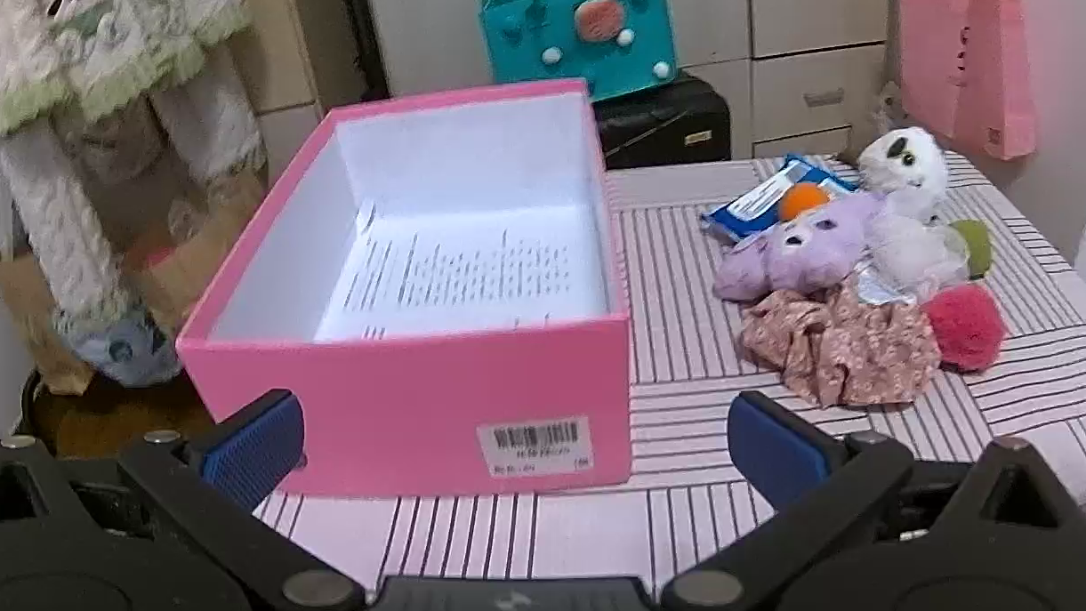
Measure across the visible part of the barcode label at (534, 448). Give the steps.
Actual span ≈ 4.8 cm
Opposite edges: (483, 453), (589, 444)
Span in the image = √((589 - 483)² + (453 - 444)²) = 106 px
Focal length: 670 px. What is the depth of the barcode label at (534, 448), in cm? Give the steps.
Distance = focal length × actual span / span in the image = 670 × 4.8 / 106 = 30.3 cm
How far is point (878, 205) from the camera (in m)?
0.37
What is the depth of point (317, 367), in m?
0.26
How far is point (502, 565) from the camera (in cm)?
27.5
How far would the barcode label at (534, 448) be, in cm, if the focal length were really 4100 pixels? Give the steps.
Distance = focal length × actual span / span in the image = 4100 × 4.8 / 106 = 185.7 cm
